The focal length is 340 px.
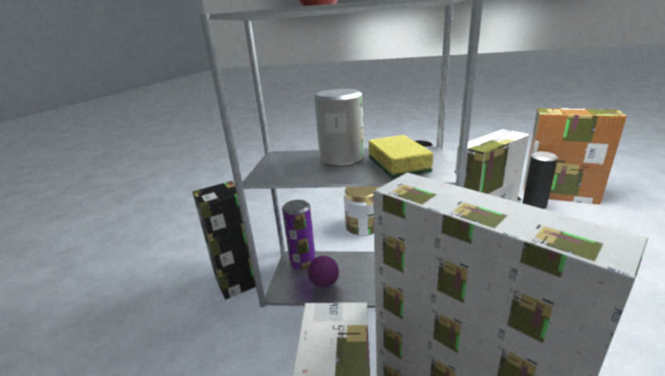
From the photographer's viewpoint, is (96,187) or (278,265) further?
(96,187)

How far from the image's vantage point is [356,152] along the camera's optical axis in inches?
21.21

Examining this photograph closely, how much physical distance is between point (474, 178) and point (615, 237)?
46.1 centimetres

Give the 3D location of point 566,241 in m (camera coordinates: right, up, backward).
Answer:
(0.152, -0.035, -0.223)

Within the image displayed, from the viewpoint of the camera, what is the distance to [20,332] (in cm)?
58.0

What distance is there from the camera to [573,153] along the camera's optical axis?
2.642ft

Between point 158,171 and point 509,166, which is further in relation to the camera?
point 158,171

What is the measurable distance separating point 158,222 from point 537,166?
945mm

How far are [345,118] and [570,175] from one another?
0.644 metres

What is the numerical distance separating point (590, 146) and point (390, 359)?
2.374 feet

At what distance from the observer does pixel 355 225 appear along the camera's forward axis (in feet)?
2.498

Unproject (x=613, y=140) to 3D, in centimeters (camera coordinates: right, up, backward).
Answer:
(62.8, 10.6, -76.4)

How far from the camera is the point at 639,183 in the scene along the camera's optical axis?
0.914m

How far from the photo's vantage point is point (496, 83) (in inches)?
95.50

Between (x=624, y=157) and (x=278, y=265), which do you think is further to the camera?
(x=624, y=157)

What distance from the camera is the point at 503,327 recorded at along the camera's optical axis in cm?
26.1

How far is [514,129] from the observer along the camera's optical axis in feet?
4.654
